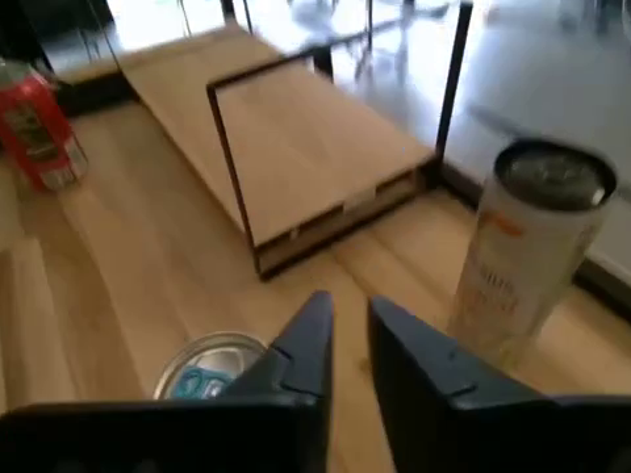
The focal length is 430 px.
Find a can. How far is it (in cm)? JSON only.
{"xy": [16, 104], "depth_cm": 39.3}
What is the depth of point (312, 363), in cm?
6.8
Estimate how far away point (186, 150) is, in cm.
43.0
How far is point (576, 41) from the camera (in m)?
2.478
